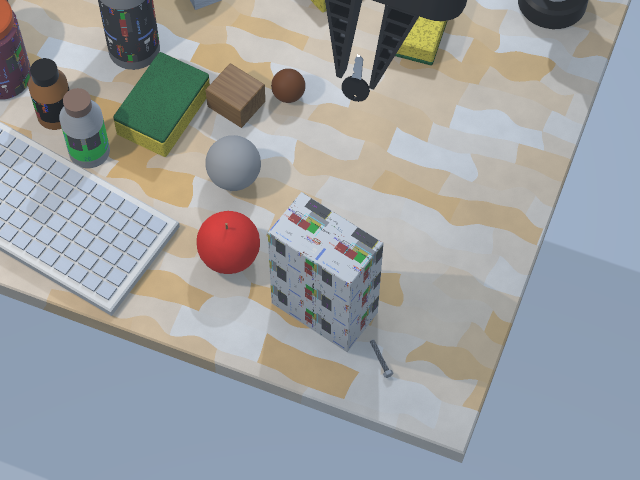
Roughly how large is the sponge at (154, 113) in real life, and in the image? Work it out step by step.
True size ≈ 10.9 cm
Opposite edges: (135, 142), (188, 65)
Size in the image = sqrt((188 - 135)^2 + (142 - 65)^2) = 93 px
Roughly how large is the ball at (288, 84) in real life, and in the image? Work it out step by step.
True size ≈ 3.9 cm
Opposite edges: (288, 68), (288, 102)
Size in the image = 102 - 68 = 34 px
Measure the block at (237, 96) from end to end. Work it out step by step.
True size ≈ 6.0 cm
Opposite edges: (213, 81), (257, 109)
Size in the image = sqrt((257 - 213)^2 + (109 - 81)^2) = 52 px
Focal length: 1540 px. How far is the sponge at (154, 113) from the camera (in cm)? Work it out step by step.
Distance from the camera = focal length * true size / size in the image = 1540 * 10.9 / 93 = 180.5 cm
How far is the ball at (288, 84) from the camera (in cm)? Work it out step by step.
Distance from the camera = focal length * true size / size in the image = 1540 * 3.9 / 34 = 176.6 cm
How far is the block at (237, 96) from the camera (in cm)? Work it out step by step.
Distance from the camera = focal length * true size / size in the image = 1540 * 6.0 / 52 = 177.7 cm
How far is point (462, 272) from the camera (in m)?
1.692
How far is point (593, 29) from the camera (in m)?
1.847
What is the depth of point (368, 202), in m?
1.734
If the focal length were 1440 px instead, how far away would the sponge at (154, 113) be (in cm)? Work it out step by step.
Distance from the camera = focal length * true size / size in the image = 1440 * 10.9 / 93 = 168.8 cm
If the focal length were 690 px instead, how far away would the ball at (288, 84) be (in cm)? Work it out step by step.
Distance from the camera = focal length * true size / size in the image = 690 * 3.9 / 34 = 79.1 cm
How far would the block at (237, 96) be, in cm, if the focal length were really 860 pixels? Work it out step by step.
Distance from the camera = focal length * true size / size in the image = 860 * 6.0 / 52 = 99.2 cm
